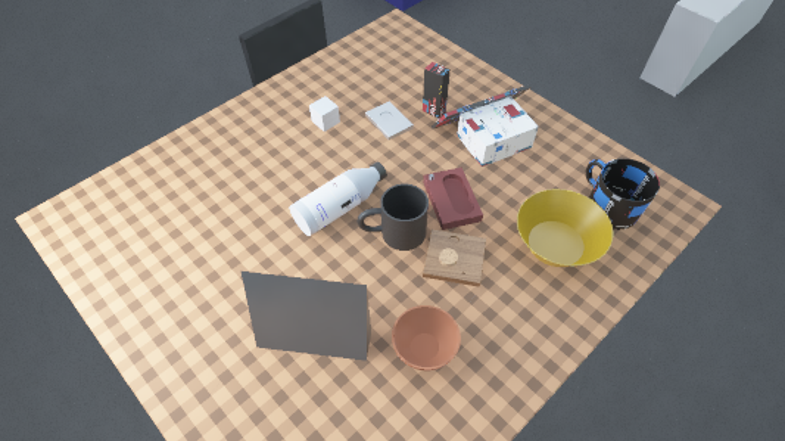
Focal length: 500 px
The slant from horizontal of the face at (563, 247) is 0°.
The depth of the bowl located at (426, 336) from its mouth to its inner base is 4 cm.
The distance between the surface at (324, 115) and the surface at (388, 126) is 12 cm.
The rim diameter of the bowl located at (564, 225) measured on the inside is 14 cm.
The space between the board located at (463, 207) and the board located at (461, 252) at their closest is 1 cm.
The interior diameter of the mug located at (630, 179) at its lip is 8 cm.
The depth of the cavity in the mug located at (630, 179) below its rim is 7 cm.
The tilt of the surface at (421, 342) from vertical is 89°.
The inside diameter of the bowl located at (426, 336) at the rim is 9 cm.
